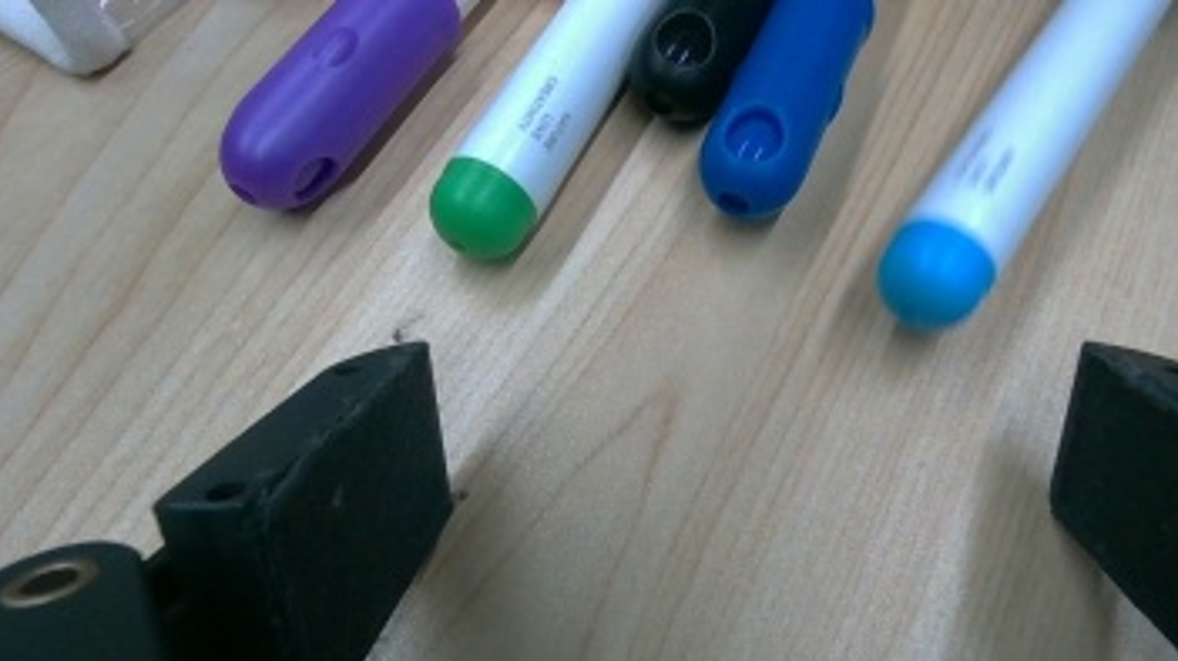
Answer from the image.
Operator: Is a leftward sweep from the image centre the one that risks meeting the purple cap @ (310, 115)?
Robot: yes
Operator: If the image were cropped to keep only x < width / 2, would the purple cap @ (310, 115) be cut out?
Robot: no
